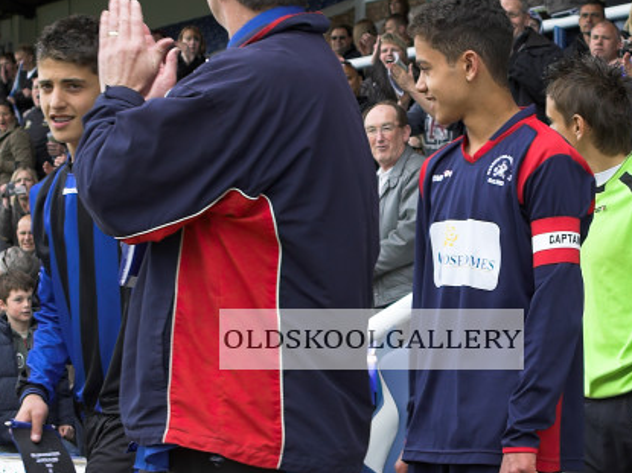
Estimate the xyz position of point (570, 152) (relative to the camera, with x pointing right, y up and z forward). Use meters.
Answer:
(0.59, 0.19, 3.73)

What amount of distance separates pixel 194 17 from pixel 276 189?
3139 centimetres

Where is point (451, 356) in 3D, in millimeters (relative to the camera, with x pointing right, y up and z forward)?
(316, -280, 3717)

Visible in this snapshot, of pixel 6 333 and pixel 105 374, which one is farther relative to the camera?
pixel 6 333

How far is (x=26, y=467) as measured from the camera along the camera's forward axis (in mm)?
4307

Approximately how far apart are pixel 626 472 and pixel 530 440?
0.96 m

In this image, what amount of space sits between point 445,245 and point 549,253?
30cm

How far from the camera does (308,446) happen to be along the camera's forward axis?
310 centimetres

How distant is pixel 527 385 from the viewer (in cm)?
353

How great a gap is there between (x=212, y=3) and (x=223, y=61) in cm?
31

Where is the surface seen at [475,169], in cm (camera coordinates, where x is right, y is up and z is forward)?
(38, 16, 381)

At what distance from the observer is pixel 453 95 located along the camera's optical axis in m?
3.86

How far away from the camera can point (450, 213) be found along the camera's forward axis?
12.5ft

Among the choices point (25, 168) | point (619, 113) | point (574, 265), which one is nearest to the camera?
point (574, 265)

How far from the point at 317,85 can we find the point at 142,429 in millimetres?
758

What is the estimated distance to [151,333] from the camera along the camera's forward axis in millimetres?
3166

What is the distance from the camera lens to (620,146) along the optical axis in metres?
4.60

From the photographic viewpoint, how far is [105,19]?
10.8 feet

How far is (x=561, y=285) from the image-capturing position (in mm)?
3599

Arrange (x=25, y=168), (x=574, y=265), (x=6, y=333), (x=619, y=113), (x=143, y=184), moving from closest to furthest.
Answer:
(x=143, y=184)
(x=574, y=265)
(x=619, y=113)
(x=6, y=333)
(x=25, y=168)

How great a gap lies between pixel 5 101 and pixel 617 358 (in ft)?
44.6
